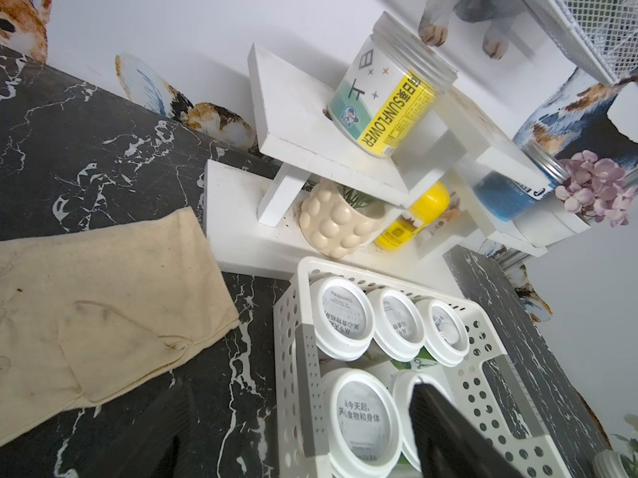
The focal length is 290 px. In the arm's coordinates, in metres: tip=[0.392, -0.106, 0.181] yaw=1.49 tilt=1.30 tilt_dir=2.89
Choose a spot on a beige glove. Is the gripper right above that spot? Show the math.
Beige glove: pixel (38, 324)
Spot straight below the gripper: (180, 473)
Gap right in the image ≈ -0.115 m
Gap up in the image ≈ 0.066 m
Image right, in the arm's axes = (cos(yaw), sin(yaw)) = (cos(1.49), sin(1.49)) = (0.081, 0.997)
Image up, in the arm's axes = (-sin(yaw), cos(yaw)) = (-0.997, 0.081)
Move = gap right · image right + gap up · image up = -0.115 · (0.081, 0.997) + 0.066 · (-0.997, 0.081) = (-0.075, -0.109) m
New position = tip + move = (0.392, -0.106) + (-0.075, -0.109) = (0.317, -0.215) m
Length of the move = √((-0.075)² + (-0.109)²) = 0.132 m
Lined up (within 0.02 m)? 0.132 ≥ 0.02, so no
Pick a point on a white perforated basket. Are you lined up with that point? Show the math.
White perforated basket: pixel (306, 477)
Spot straight below the gripper: (180, 473)
Gap right in the image ≈ 0.071 m
Gap up in the image ≈ -0.003 m
Image right, in the arm's axes = (cos(yaw), sin(yaw)) = (cos(1.49), sin(1.49)) = (0.081, 0.997)
Image up, in the arm's axes = (-sin(yaw), cos(yaw)) = (-0.997, 0.081)
Move = gap right · image right + gap up · image up = 0.071 · (0.081, 0.997) + (-0.003) · (-0.997, 0.081) = (0.009, 0.071) m
New position = tip + move = (0.392, -0.106) + (0.009, 0.071) = (0.401, -0.035) m
Length of the move = √(0.009² + 0.071²) = 0.072 m
Lined up (within 0.02 m)? 0.072 ≥ 0.02, so no
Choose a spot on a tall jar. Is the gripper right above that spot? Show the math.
Tall jar: pixel (392, 83)
Spot straight below the gripper: (180, 473)
Gap right in the image ≈ 0.055 m
Gap up in the image ≈ 0.218 m
Image right, in the arm's axes = (cos(yaw), sin(yaw)) = (cos(1.49), sin(1.49)) = (0.081, 0.997)
Image up, in the arm's axes = (-sin(yaw), cos(yaw)) = (-0.997, 0.081)
Move = gap right · image right + gap up · image up = 0.055 · (0.081, 0.997) + 0.218 · (-0.997, 0.081) = (-0.213, 0.072) m
New position = tip + move = (0.392, -0.106) + (-0.213, 0.072) = (0.179, -0.034) m
Length of the move = √((-0.213)² + 0.072²) = 0.225 m
Lined up (within 0.02 m)? 0.225 ≥ 0.02, so no
